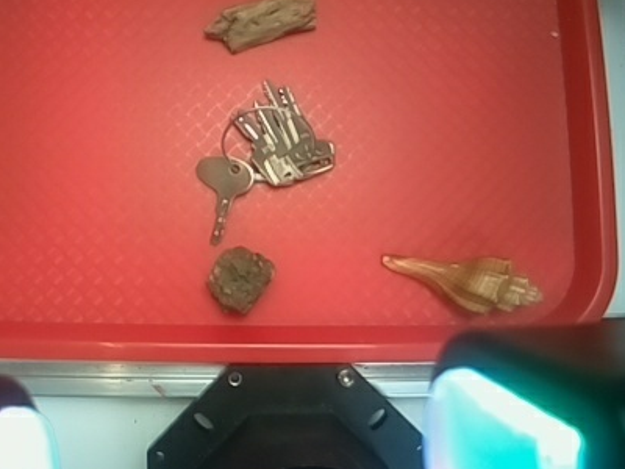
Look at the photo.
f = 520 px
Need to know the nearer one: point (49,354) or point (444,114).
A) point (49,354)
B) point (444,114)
A
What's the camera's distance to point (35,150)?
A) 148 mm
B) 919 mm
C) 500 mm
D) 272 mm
D
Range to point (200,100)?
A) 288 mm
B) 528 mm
A
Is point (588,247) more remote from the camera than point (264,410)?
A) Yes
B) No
A
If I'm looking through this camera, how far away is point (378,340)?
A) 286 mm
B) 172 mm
A
